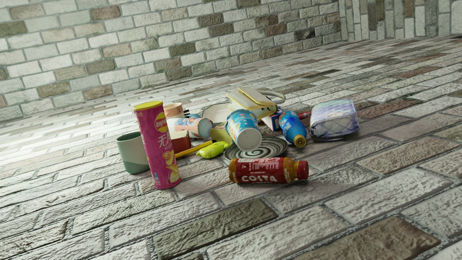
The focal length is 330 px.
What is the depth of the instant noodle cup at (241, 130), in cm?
91.7
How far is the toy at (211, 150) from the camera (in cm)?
98.2
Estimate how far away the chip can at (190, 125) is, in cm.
115.2
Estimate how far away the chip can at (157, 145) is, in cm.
81.7
